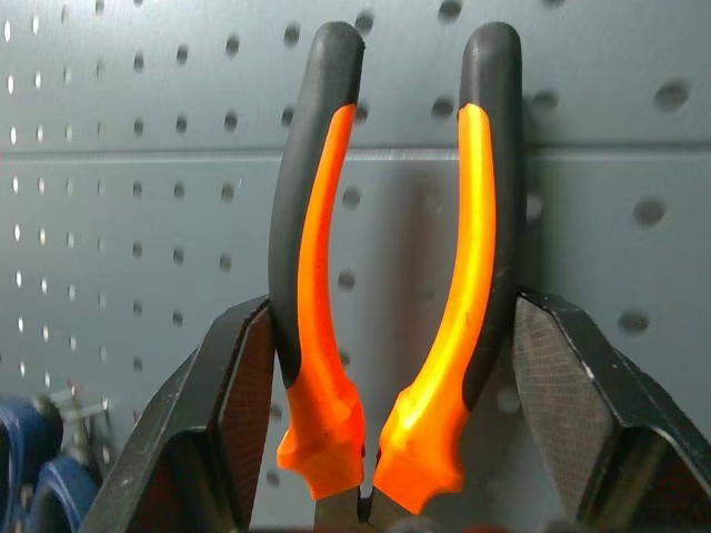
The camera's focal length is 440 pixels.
What is the depth separation between the spot at (207,381) and the spot at (568,269), the farther of the two?
Roughly 0.037 m
How far from the camera would you say the pliers near (472,250) is?
Roughly 0.084 m
How far off is the spot at (312,454) from whoever took this picture?
Roughly 0.088 m
I'd like the distance from the camera to the spot at (268,46).
Roughly 0.140 m
How far from the camera would you say the spot at (663,329) is?
Roughly 0.096 m
At what distance from the camera does the spot at (666,245) appear?
Roughly 0.095 m
How far back from the lens is the spot at (532,94)?
Roughly 0.106 m
